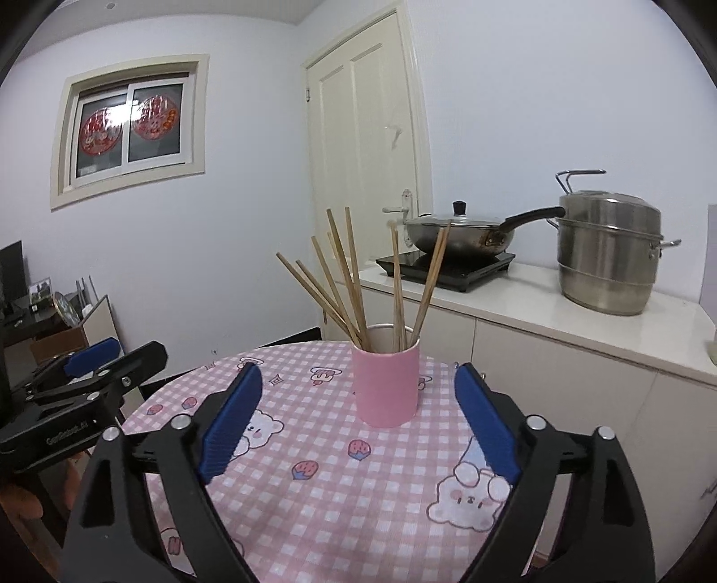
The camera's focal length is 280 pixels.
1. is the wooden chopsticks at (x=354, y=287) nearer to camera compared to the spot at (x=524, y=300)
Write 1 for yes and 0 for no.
1
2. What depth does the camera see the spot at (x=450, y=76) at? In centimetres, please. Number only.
79.0
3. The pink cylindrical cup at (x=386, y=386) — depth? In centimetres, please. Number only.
29.1
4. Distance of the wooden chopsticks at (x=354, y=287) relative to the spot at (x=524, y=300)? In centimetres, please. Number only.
40.8
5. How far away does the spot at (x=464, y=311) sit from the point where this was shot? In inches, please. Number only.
20.0
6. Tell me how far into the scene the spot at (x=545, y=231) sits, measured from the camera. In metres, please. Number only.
0.732
